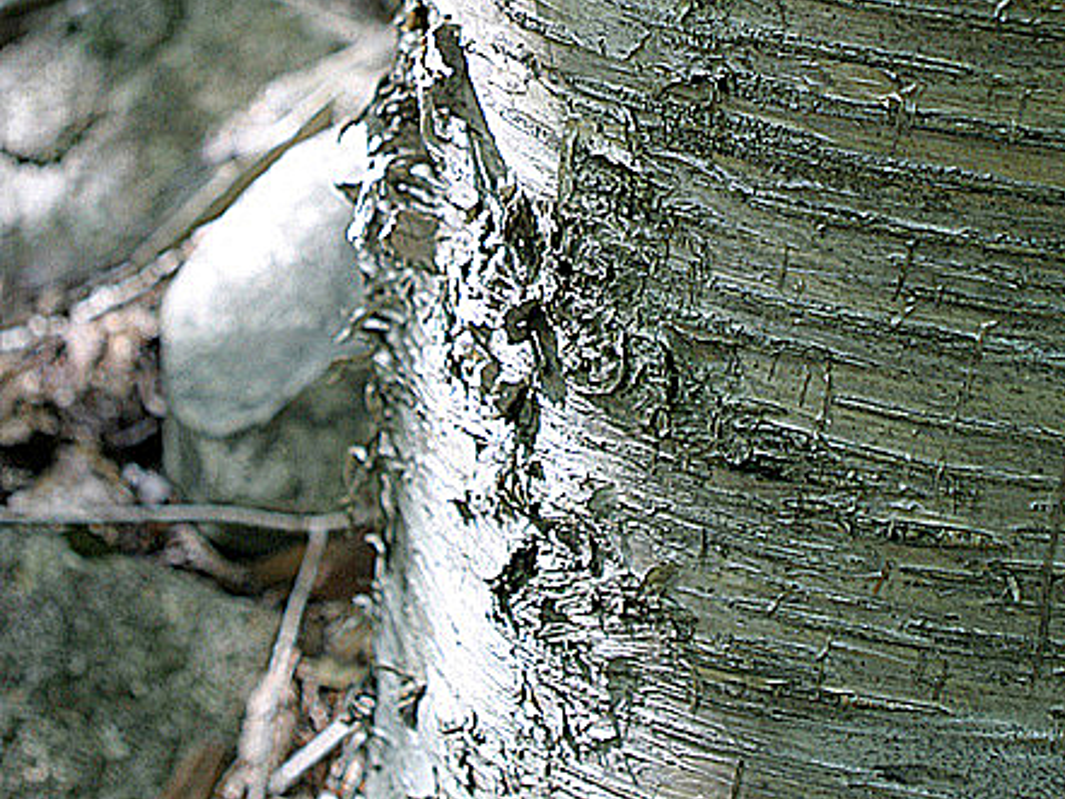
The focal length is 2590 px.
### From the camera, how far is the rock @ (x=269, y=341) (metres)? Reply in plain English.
Measured from the camera, the rock @ (x=269, y=341) is 1.28 m away.

